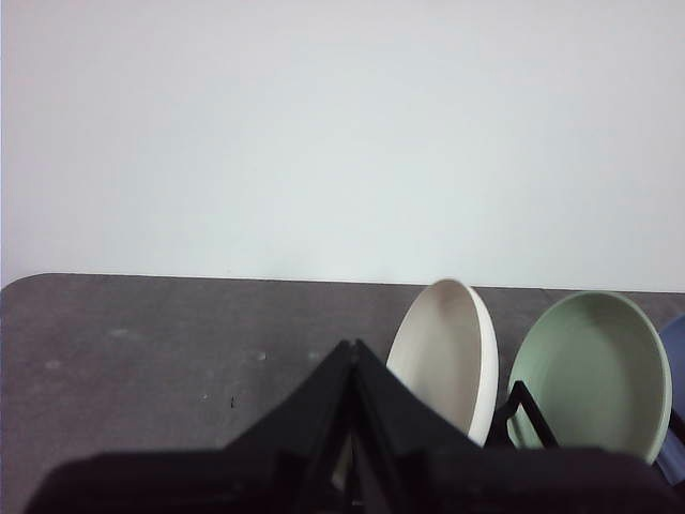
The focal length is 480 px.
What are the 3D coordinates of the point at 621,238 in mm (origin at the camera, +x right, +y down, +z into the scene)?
(456, -33, 823)

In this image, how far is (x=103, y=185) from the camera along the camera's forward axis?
0.70m

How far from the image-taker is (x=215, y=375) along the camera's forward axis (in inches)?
22.83

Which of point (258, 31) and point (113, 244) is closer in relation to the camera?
point (258, 31)

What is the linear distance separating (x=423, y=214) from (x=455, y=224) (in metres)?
0.06

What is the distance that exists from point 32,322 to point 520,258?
730mm

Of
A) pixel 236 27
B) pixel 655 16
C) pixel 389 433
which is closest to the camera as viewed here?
pixel 389 433

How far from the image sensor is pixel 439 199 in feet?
2.49

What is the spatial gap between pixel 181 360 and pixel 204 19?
0.42m

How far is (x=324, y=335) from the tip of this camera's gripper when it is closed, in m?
0.56

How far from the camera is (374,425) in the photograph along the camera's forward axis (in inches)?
3.44

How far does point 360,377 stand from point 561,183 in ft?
2.46

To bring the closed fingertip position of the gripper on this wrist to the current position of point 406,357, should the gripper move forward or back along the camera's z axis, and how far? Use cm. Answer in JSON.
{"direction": "forward", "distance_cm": 39.9}

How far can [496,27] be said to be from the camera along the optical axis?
64.7 centimetres

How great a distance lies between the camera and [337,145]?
27.64 inches

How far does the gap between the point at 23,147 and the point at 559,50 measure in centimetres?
74.2

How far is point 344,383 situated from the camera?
4.10 inches

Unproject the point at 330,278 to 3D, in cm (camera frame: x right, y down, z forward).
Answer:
(-3.4, 3.5, 80.9)

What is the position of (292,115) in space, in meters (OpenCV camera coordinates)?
(-0.080, -0.198, 0.676)

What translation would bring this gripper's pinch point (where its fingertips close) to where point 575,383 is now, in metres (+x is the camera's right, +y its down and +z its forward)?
(0.223, 0.096, 0.364)

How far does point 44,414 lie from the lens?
0.50m

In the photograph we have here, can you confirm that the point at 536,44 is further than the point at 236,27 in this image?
Yes

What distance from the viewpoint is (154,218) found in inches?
28.74

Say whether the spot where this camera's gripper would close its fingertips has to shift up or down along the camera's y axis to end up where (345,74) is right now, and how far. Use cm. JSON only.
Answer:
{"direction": "up", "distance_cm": 27.7}

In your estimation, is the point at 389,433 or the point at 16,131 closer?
the point at 389,433

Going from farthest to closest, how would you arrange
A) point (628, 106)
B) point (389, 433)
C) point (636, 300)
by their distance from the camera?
1. point (636, 300)
2. point (628, 106)
3. point (389, 433)

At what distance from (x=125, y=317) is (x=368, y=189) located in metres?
0.39
